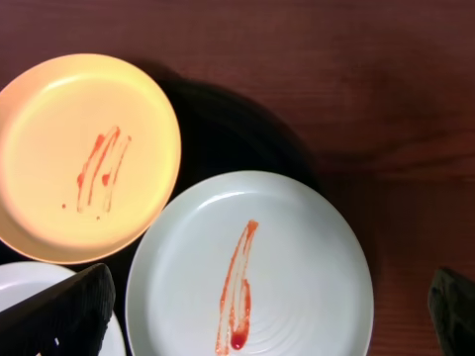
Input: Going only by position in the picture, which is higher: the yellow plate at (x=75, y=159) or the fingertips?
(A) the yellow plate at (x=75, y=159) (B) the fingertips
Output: A
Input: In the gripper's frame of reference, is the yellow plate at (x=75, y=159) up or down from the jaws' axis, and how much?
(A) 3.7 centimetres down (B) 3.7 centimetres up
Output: A
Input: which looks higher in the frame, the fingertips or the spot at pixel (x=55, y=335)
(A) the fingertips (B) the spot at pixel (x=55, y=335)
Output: A
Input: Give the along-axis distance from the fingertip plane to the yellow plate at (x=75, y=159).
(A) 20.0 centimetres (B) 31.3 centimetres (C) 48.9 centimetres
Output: A
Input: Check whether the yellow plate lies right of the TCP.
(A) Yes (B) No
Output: B
